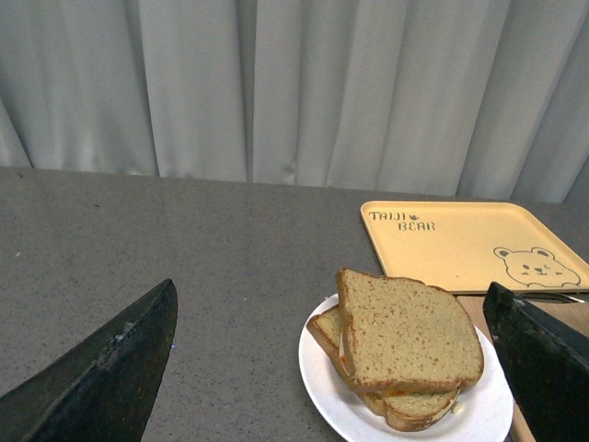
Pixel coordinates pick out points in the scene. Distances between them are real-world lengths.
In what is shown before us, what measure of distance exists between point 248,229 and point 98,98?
0.356 metres

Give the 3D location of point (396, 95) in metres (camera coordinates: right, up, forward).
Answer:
(0.176, 0.225, 0.630)

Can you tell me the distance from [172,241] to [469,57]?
55.1 centimetres

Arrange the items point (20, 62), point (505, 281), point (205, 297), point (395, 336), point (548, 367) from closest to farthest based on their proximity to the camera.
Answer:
point (548, 367)
point (395, 336)
point (205, 297)
point (505, 281)
point (20, 62)

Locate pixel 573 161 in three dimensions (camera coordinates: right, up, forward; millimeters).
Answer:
(530, 123, 689)

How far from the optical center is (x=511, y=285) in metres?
0.514

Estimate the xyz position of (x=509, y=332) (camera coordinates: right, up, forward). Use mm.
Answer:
(52, -26, 88)

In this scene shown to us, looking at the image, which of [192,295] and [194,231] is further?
[194,231]

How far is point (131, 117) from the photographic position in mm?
671

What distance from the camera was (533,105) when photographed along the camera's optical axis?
0.622 metres

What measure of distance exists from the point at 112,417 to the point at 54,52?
29.05 inches

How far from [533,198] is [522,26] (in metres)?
0.339

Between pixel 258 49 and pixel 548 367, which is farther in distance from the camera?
pixel 258 49

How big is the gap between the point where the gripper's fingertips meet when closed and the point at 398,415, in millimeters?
275

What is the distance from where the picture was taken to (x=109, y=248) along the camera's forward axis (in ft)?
1.760

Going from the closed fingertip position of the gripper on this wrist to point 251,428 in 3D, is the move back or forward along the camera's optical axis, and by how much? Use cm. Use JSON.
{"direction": "forward", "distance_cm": 22.3}

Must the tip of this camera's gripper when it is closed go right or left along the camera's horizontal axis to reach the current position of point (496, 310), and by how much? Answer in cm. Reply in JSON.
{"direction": "right", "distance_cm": 4.2}

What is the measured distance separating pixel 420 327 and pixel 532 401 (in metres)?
0.286

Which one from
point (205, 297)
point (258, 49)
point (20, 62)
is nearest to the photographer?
point (205, 297)

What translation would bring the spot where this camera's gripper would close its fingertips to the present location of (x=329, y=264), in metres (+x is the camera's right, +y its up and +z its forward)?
(0.040, -0.037, 0.427)

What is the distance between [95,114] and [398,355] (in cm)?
64.1

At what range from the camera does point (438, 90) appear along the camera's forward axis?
61.8 centimetres

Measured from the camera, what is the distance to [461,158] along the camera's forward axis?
2.266ft

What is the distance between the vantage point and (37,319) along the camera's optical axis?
416mm

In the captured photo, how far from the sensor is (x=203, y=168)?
72.1 centimetres

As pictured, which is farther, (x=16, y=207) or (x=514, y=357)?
(x=16, y=207)

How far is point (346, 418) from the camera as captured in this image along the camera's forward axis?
0.313 meters
